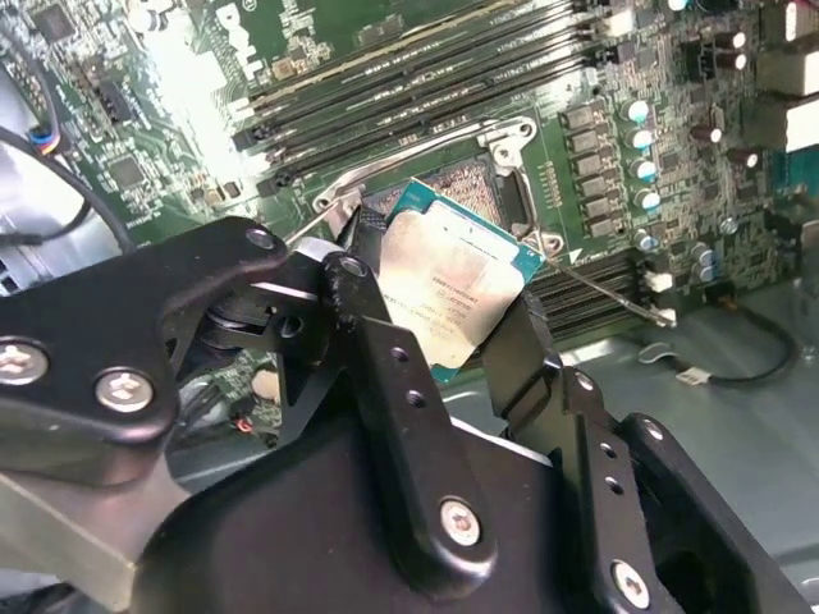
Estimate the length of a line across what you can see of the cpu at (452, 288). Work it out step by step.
Real size ~ 4.3 cm
Edges: (382, 234), (497, 322)
Apparent size = sqrt((497 - 382)**2 + (322 - 234)**2) = 145 px
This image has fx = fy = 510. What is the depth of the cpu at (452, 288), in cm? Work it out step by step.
Distance from the camera = focal length * real size / apparent size = 510 * 4.3 / 145 = 15.1 cm
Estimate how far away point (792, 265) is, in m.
0.254
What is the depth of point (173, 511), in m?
0.061
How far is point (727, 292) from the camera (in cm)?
26.0
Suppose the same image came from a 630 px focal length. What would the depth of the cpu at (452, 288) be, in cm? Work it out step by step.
Distance from the camera = focal length * real size / apparent size = 630 * 4.3 / 145 = 18.7 cm
